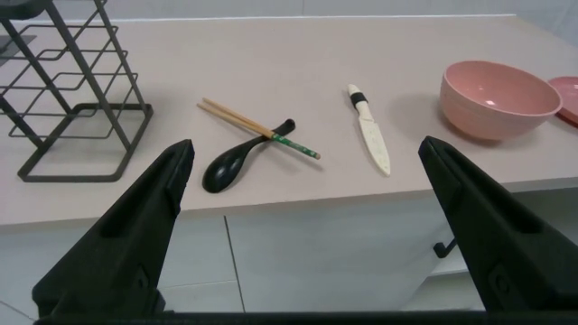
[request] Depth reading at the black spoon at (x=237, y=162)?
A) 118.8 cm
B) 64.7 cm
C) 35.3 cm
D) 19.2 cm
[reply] C)
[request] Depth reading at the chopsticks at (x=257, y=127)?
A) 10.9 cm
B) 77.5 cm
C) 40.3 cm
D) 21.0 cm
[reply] C)
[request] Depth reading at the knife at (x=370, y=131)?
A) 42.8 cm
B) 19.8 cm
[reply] A)
